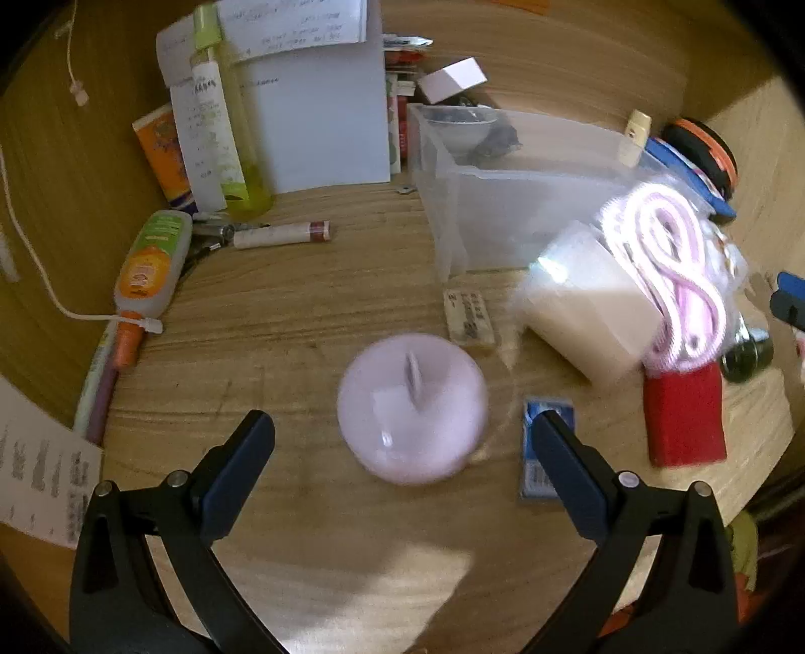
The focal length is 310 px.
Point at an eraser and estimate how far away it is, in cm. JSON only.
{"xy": [470, 317], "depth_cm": 16.8}
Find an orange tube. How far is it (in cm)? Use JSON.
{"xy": [151, 261], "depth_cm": 18.1}
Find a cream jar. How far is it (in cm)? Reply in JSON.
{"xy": [583, 302], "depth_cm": 11.9}
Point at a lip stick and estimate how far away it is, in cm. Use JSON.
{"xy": [282, 234], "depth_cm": 22.0}
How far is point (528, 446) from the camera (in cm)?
12.7
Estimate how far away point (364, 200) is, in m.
0.264
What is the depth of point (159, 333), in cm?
17.6
